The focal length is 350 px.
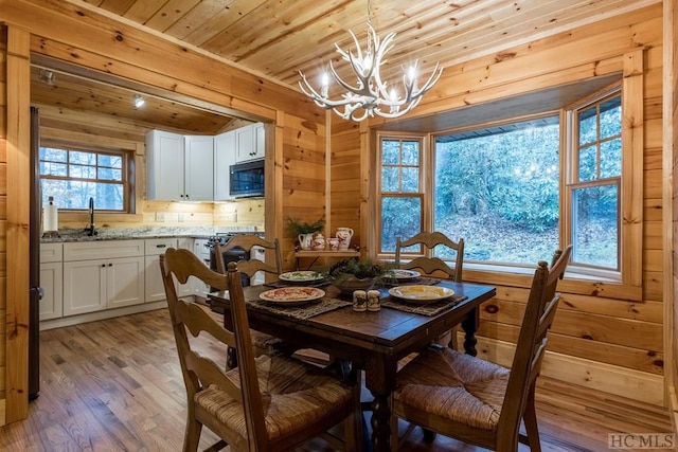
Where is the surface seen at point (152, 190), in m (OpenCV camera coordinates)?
(-2.41, -0.47, 4.49)

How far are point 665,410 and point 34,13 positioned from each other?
13.9 ft

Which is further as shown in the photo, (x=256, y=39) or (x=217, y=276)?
(x=256, y=39)

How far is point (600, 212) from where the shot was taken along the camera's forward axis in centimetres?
245

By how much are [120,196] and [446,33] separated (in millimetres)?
4310

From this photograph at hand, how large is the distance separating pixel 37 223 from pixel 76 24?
122 centimetres

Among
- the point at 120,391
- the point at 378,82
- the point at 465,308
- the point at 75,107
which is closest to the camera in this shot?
the point at 465,308

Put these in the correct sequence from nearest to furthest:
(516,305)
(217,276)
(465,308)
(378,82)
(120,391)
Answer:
(217,276) < (465,308) < (378,82) < (120,391) < (516,305)

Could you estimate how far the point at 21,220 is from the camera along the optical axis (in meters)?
1.90

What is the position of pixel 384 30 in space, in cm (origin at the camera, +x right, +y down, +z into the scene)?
(31, -135, 240)

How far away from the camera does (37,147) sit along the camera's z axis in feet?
6.99

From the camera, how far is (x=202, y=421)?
1.26 m

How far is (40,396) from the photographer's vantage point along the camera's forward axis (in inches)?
84.7

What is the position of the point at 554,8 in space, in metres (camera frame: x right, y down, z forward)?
(1.34, -1.35, 2.16)

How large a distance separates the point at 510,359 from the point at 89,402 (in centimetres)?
285

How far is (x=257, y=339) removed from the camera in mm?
1946

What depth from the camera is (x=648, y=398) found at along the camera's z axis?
2.10 meters

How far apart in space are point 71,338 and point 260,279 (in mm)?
1746

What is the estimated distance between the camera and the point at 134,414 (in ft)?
6.43

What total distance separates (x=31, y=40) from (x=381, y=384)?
2511mm

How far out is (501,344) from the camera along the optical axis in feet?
8.89

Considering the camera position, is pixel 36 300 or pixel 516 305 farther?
pixel 516 305

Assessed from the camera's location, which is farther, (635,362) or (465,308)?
(635,362)
